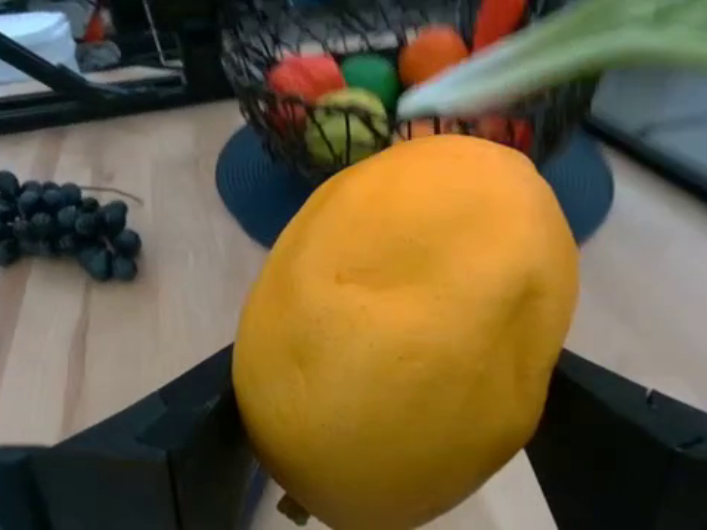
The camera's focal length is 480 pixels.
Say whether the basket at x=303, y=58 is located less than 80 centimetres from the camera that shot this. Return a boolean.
true
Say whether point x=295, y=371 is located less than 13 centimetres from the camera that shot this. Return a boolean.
true
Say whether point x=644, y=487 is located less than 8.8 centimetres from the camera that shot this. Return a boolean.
true
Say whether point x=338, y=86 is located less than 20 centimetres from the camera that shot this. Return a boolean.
false
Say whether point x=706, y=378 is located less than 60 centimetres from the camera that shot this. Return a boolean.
true
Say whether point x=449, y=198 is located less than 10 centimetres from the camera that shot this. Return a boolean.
true
